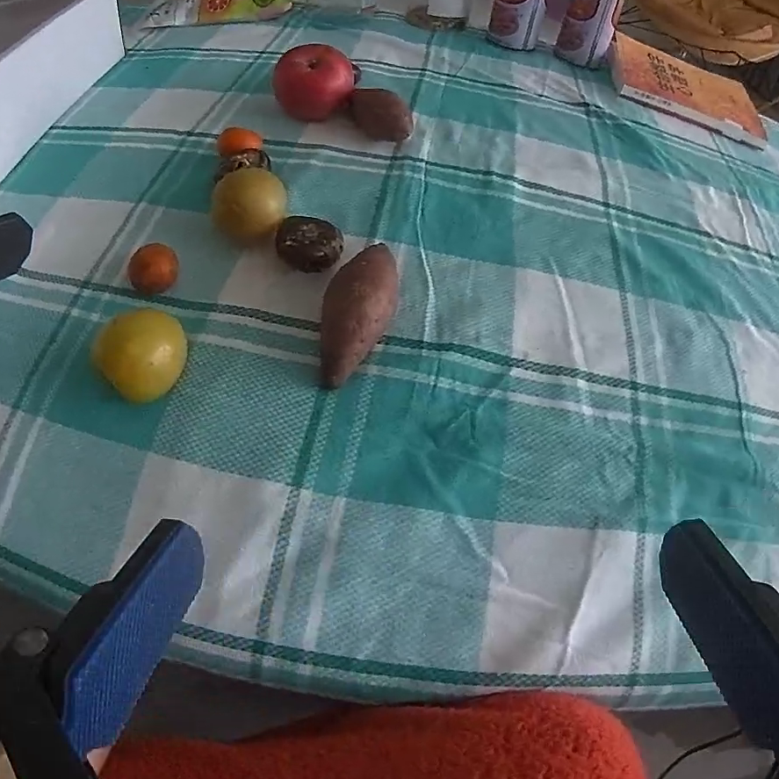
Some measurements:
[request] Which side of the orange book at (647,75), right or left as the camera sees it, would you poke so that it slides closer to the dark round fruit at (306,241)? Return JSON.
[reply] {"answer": "right"}
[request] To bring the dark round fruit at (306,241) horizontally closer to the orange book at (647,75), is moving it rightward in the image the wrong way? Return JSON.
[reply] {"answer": "no"}
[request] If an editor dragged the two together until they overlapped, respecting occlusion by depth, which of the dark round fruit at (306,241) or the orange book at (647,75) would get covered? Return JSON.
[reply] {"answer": "the orange book"}
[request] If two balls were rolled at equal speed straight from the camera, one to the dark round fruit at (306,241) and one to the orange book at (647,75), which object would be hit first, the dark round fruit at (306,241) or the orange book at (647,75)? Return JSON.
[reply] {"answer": "the dark round fruit"}
